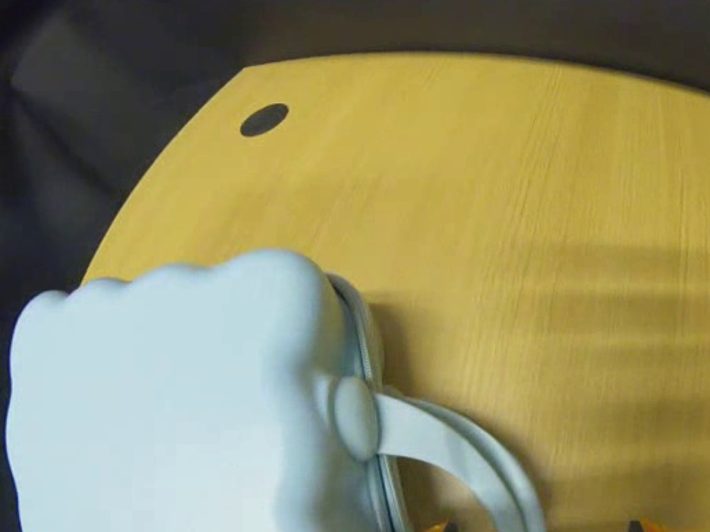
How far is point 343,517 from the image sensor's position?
14.3 centimetres

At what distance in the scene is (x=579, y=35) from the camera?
13.86 inches

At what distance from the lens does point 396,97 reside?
40.1 cm

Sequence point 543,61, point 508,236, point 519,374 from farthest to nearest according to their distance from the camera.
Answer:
point 543,61, point 508,236, point 519,374

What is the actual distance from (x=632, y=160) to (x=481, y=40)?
0.244 meters

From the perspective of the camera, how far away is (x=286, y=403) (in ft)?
0.500

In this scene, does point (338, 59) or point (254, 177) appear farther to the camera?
point (338, 59)

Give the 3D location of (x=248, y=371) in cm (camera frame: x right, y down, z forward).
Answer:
(-4.3, 4.2, 16.4)

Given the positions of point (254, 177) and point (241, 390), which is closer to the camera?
point (241, 390)

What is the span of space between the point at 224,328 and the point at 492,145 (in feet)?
0.833

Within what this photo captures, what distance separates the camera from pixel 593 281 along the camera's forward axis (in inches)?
9.49

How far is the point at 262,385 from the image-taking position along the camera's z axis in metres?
0.159

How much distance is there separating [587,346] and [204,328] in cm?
20.4

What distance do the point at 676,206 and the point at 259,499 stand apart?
0.319m

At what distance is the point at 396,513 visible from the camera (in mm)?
159

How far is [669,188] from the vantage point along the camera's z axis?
260mm

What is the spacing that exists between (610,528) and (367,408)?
0.502 feet

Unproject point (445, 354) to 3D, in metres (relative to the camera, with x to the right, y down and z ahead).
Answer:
(0.053, 0.059, 0.249)

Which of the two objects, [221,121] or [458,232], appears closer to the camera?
[458,232]

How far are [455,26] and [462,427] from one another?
0.446 metres

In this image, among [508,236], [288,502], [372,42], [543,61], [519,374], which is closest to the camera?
[288,502]

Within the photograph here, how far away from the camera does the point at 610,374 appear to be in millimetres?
208

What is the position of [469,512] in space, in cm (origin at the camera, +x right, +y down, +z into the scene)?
(5.1, 14.7, 19.4)
